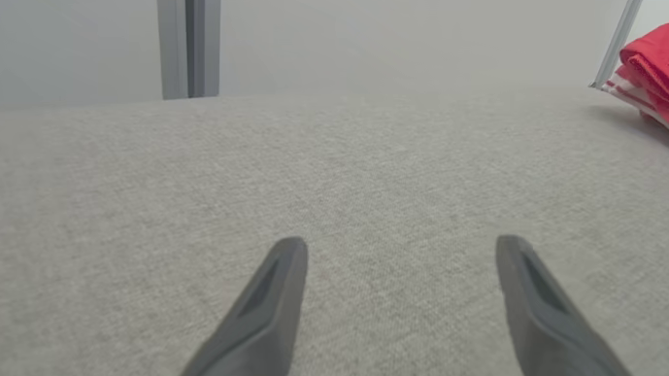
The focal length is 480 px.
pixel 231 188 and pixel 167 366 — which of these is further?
pixel 231 188

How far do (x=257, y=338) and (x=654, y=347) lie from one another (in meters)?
0.135

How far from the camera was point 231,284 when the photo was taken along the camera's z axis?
150mm

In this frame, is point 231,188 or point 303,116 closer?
point 231,188

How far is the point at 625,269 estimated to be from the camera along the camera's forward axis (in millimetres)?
178

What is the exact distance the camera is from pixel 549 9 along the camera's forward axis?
2.708 feet

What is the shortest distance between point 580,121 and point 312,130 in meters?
0.216

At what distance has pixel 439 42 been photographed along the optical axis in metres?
0.745

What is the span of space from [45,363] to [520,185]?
199mm

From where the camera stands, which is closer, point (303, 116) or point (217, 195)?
point (217, 195)

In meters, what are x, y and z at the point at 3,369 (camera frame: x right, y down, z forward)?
(-0.076, 0.042, 0.120)

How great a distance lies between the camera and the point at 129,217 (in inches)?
6.82

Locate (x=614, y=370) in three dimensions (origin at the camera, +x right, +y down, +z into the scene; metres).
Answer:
(0.042, 0.028, 0.068)

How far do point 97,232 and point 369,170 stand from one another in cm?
11.1

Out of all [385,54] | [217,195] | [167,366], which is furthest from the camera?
[385,54]

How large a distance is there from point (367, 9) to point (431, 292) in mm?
575

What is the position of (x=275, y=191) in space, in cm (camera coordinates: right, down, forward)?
(-2.3, 0.2, 19.8)

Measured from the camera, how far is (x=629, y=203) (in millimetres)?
231

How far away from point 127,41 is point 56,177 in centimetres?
37.6

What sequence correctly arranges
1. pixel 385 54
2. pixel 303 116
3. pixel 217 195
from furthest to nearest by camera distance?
pixel 385 54 → pixel 303 116 → pixel 217 195

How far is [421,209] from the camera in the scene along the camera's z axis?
0.653 ft

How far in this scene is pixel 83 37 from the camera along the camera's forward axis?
49.8 cm

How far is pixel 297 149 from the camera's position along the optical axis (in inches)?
9.20
